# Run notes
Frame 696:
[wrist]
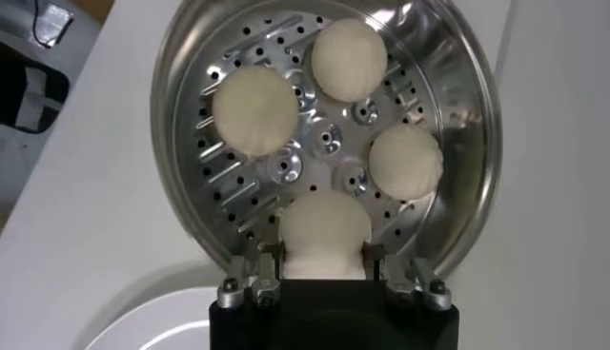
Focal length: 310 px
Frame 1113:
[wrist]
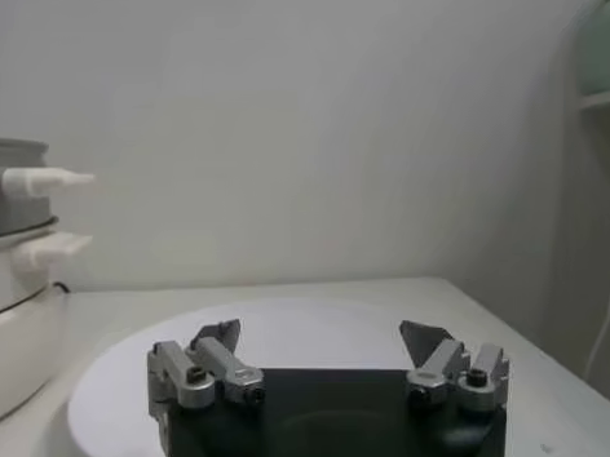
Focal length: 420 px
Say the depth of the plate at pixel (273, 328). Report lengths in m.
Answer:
0.478
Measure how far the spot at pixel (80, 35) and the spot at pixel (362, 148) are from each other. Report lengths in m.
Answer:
0.458
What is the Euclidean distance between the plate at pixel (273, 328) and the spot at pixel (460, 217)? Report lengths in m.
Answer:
0.411
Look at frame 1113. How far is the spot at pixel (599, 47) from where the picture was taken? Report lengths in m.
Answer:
0.679
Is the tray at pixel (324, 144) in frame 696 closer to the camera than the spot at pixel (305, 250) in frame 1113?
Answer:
Yep.
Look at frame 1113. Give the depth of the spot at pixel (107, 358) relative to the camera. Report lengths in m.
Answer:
0.372
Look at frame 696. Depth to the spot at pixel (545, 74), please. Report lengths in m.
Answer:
0.599
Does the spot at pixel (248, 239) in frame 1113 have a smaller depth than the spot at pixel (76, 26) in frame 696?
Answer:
Yep.
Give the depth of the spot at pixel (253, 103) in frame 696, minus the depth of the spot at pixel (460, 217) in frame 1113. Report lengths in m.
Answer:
-0.484
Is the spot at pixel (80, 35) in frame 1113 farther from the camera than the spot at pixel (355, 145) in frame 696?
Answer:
Yep.
